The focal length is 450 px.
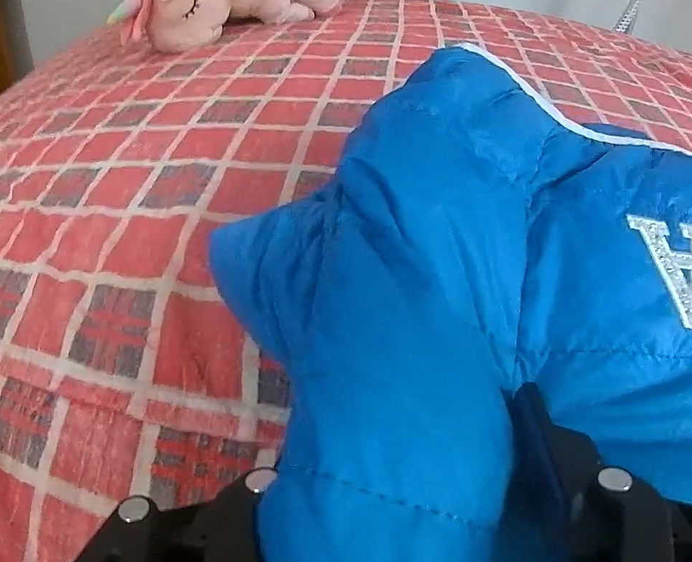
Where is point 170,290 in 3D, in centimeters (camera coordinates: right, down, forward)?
(-8.1, 0.4, 19.4)

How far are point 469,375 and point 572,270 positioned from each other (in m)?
0.056

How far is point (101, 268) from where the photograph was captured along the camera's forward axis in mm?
206

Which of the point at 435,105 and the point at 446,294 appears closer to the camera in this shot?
the point at 446,294

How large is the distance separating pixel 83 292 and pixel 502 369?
0.639ft

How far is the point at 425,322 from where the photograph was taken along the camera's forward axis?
10.3 cm

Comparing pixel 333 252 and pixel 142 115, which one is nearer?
pixel 333 252

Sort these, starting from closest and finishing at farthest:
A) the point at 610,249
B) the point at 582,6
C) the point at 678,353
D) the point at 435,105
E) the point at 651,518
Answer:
the point at 651,518 → the point at 678,353 → the point at 610,249 → the point at 435,105 → the point at 582,6

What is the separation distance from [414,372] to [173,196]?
202mm

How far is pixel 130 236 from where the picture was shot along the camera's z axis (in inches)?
8.72

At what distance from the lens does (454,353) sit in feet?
0.326

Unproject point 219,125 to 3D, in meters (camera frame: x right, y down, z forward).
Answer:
(-0.097, -0.112, 0.303)

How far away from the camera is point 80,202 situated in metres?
0.248

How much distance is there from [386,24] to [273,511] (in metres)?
0.557

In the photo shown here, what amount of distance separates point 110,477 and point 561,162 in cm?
21.7

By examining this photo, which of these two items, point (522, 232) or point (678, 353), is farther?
point (522, 232)

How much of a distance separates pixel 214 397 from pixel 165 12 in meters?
0.438

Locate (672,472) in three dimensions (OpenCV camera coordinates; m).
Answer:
(0.086, 0.054, 0.088)

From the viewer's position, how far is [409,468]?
81mm

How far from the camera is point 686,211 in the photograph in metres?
0.142

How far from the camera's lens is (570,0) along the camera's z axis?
2.865 feet

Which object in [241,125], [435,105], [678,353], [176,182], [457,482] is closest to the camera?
[457,482]

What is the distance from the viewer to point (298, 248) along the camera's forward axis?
0.142 m
